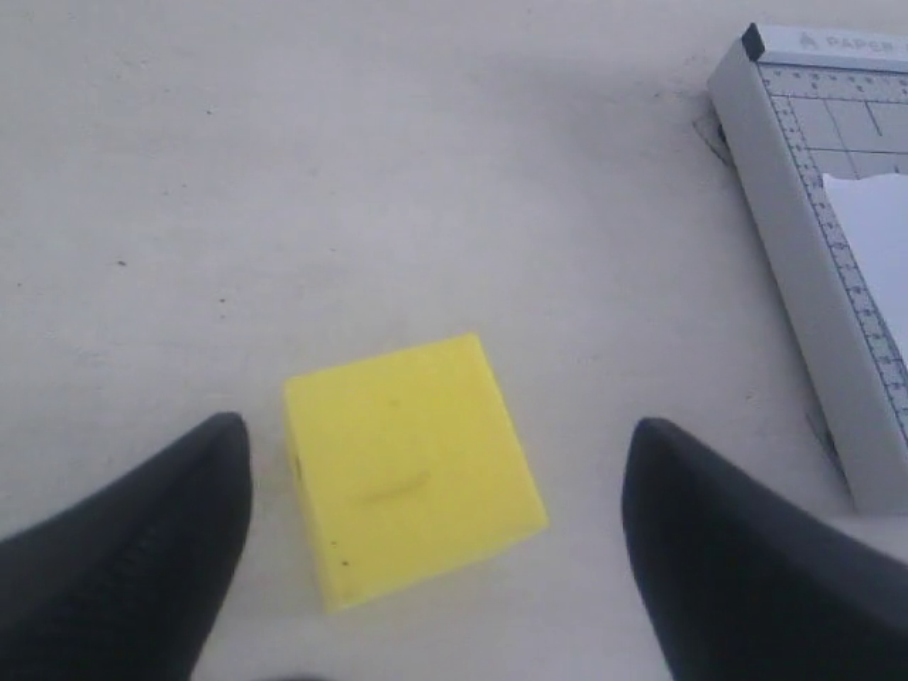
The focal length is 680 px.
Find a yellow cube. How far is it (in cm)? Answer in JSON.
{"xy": [414, 481], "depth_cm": 18.9}
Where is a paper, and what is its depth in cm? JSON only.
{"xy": [871, 206], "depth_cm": 29.8}
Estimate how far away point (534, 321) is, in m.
0.289
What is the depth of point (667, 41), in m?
0.386
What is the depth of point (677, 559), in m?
0.098
